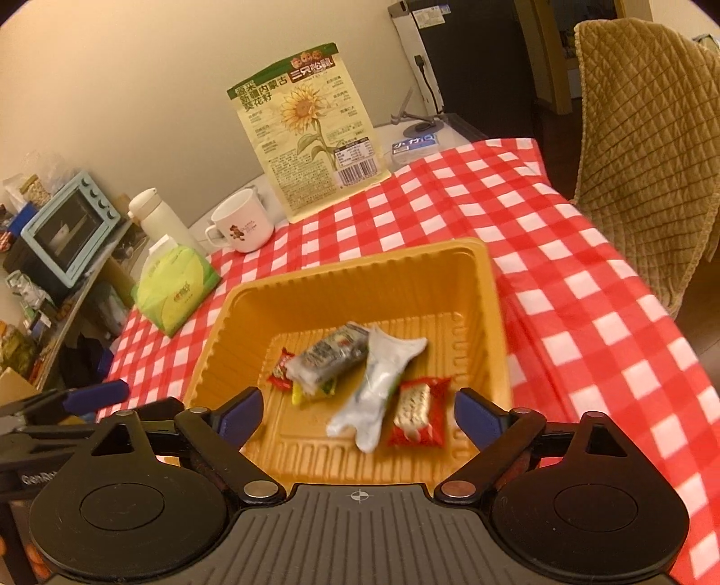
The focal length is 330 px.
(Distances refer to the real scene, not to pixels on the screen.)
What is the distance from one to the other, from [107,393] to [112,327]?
1215 mm

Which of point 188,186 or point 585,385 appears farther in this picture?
point 188,186

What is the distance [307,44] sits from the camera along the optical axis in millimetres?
838

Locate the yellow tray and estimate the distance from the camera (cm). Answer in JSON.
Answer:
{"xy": [361, 273], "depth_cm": 30.9}

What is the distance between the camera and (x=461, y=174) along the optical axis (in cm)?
45.6

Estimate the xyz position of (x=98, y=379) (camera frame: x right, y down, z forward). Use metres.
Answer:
(-0.948, 0.247, 0.934)

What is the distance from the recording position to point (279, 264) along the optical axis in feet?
1.567

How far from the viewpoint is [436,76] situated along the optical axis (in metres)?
0.697

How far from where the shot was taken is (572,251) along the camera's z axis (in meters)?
0.300

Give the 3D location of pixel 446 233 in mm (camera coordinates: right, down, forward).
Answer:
(103, -92, 383)

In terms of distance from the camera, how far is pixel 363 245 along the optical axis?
17.01 inches

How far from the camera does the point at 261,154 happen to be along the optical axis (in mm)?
487

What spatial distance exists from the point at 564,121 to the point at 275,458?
2.711 meters

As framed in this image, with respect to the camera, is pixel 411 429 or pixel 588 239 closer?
pixel 411 429

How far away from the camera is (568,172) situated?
4.946 ft

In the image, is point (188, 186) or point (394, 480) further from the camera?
point (188, 186)

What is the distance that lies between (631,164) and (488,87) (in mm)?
429

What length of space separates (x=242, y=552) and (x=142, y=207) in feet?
2.034
